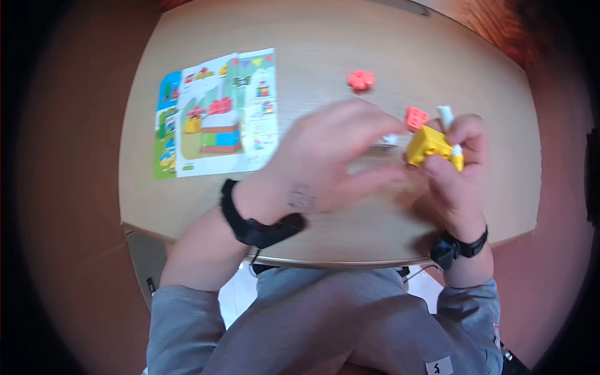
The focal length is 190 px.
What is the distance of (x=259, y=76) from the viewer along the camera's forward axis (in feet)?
0.853

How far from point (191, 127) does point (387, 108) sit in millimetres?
305

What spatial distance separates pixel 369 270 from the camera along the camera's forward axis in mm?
300

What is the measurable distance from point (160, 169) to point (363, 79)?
0.362 meters

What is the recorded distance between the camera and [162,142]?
264 mm

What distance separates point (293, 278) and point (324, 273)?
0.189 ft

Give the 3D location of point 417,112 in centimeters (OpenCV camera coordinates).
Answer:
(16.1, -9.9, 23.8)

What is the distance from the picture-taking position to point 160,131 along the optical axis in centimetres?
26.2

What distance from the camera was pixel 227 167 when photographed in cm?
26.4

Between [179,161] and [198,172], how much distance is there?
0.146 feet

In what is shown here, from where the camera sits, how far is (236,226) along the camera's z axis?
18.3 centimetres

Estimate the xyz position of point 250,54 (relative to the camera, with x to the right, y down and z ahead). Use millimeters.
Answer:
(-94, -204, 254)

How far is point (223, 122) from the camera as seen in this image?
0.853ft

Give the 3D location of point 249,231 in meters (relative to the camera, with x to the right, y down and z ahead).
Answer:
(-0.059, 0.052, 0.184)

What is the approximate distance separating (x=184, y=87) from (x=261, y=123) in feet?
0.563

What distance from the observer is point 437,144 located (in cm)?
12.6

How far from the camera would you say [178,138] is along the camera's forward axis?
26.3 cm

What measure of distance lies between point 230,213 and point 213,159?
11.9cm
